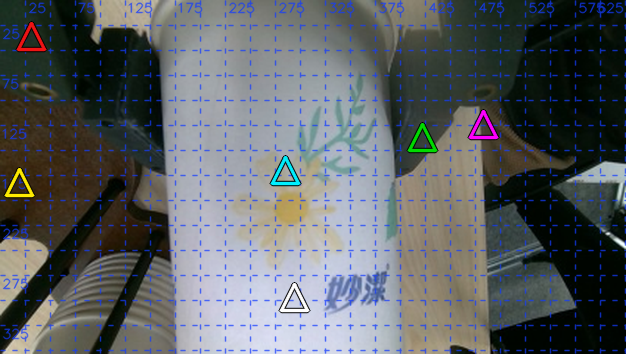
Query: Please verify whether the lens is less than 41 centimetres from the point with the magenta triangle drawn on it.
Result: Yep.
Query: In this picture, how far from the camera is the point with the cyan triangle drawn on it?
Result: The depth is 5.2 centimetres.
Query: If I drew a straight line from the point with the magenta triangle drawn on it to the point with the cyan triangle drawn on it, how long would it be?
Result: About 28.4 centimetres apart.
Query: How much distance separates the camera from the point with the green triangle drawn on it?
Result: Close to 6.8 centimetres.
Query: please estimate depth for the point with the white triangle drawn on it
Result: Depth: 5.1 centimetres.
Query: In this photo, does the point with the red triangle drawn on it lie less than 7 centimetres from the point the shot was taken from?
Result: Yep.
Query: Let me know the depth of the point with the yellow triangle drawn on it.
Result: Its depth is about 16.2 centimetres.
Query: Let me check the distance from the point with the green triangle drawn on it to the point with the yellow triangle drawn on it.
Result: About 19.7 centimetres apart.
